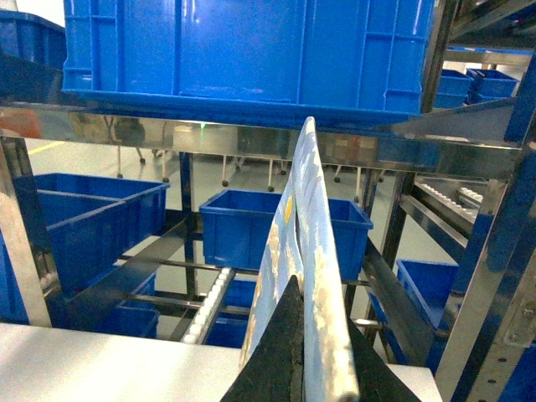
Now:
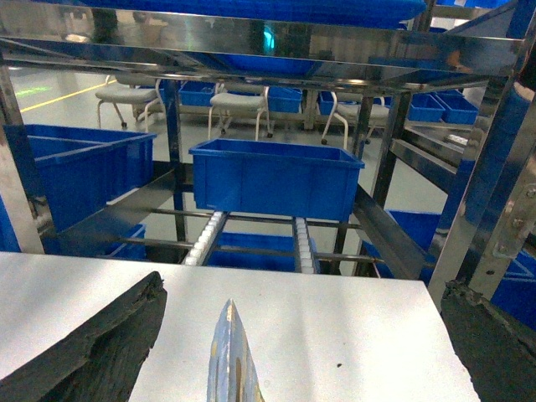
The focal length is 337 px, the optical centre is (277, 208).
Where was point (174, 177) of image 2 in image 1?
[185, 227]
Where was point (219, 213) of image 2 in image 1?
[227, 270]
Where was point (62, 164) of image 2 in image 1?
[75, 229]
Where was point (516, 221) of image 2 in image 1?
[526, 311]
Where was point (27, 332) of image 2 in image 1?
out of view
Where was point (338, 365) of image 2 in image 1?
out of view
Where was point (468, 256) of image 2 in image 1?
[478, 340]
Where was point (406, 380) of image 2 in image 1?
out of view
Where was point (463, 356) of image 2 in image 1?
on the gripper
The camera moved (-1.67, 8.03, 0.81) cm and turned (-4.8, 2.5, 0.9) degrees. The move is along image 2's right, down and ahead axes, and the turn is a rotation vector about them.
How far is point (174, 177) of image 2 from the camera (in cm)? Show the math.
In image 1: (185, 227)
Lens distortion: small
With the camera's turn undone = (185, 227) rotated by (4.8, -2.5, -0.9) degrees = (169, 200)
Parallax in y = 200 - 177 = 23 px
Pixels from centre = 200 - 208 = -8 px
Depth = (focal length * move down - pixels from centre * move ahead) / parallax = (337 * 8.03 - (-8) * 0.81) / 23 = (2706.11 - (-6.48)) / 23 = 2712.59 / 23 = 117.9 cm
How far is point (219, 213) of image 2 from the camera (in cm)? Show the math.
In image 1: (227, 270)
Lens distortion: small
With the camera's turn undone = (227, 270) rotated by (4.8, -2.5, -0.9) degrees = (213, 242)
Parallax in y = 242 - 213 = 29 px
Pixels from centre = 242 - 208 = 34 px
Depth = (focal length * move down - pixels from centre * move ahead) / parallax = (337 * 8.03 - 34 * 0.81) / 29 = (2706.11 - 27.54) / 29 = 2678.57 / 29 = 92.4 cm
